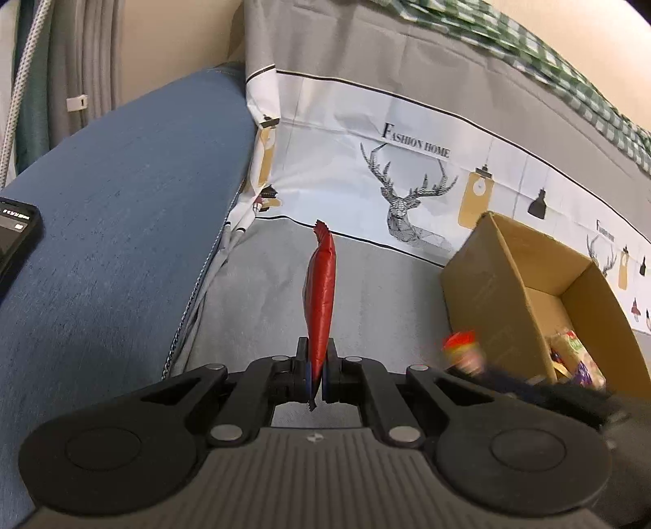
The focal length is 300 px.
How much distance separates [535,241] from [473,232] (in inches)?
4.49

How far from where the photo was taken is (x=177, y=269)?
217mm

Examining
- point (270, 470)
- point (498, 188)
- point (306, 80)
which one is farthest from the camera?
point (498, 188)

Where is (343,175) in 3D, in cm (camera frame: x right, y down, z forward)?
(4.5, -17.0, 51.2)

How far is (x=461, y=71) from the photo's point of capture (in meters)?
0.422

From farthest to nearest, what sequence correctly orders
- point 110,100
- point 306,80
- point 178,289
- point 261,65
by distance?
point 110,100
point 306,80
point 261,65
point 178,289

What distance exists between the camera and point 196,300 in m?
0.291

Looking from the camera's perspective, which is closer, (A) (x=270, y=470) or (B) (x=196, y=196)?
(A) (x=270, y=470)

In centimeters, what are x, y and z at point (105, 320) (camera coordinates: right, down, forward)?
(-11.7, 2.7, 13.5)

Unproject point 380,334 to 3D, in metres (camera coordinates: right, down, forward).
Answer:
(0.072, 0.072, 0.338)

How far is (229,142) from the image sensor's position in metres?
0.320

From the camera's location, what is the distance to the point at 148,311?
0.571 ft

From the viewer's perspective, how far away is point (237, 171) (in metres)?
0.359

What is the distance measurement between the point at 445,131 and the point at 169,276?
0.513 m

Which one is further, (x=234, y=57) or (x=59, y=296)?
(x=234, y=57)

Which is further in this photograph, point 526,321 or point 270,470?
point 526,321

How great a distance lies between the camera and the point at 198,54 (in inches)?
22.07

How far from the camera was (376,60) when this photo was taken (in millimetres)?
423

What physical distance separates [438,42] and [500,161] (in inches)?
10.36

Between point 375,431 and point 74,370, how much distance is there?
0.145m

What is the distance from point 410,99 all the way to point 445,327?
39.2 cm

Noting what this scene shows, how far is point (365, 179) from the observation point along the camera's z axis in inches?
20.36

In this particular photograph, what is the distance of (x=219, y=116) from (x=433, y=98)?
37.8cm
